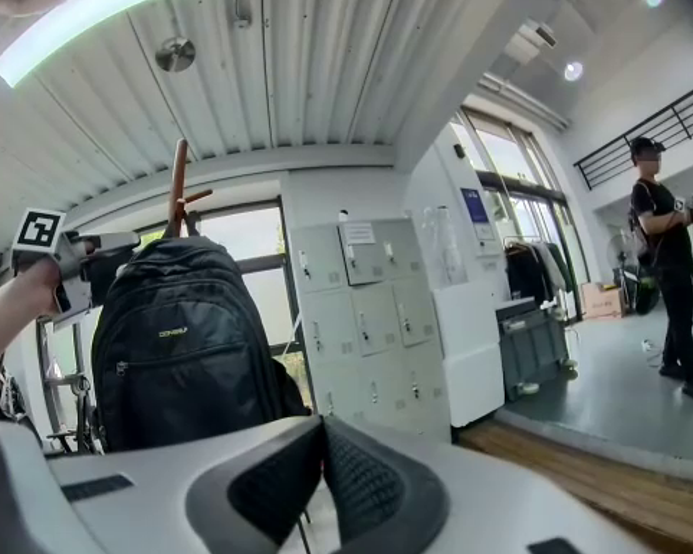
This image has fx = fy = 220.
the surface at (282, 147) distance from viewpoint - 192.8 cm
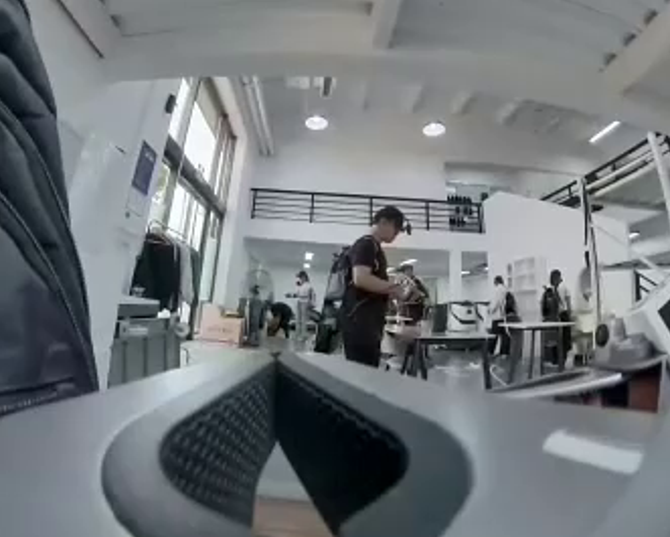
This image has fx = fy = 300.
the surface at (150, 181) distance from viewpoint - 254.0 cm
